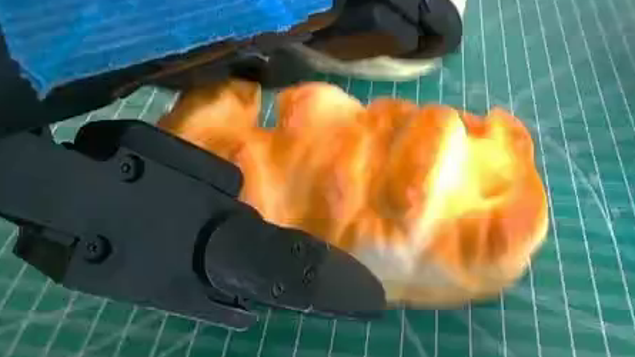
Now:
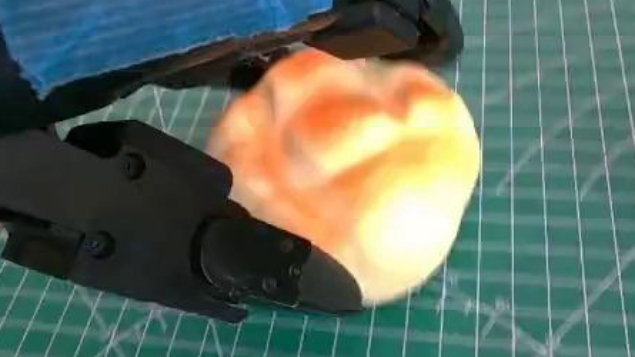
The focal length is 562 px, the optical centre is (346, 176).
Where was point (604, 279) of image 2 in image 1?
[541, 80]
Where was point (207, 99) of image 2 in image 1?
out of view
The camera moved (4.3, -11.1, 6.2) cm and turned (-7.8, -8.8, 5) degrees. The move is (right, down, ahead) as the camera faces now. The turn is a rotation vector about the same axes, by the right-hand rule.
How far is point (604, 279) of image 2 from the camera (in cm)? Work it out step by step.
Match in image 1: (541, 80)
Lens distortion: small
Without the rotation = (541, 80) rotated by (7.8, 8.8, -5) degrees = (640, -34)
Shift in y = -34 - 279 = -313 px
Pixels from centre = -34 - 176 = -210 px
Depth = (focal length * move down - pixels from centre * move ahead) / shift = (562 * (-11.1) - (-210) * 6.2) / (-313) = (-6238.2 - (-1302)) / (-313) = -4936.2 / (-313) = 15.8 cm
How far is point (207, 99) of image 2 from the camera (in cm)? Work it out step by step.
Match in image 1: out of view, so can't triangulate
Estimated depth ~ 22.2 cm
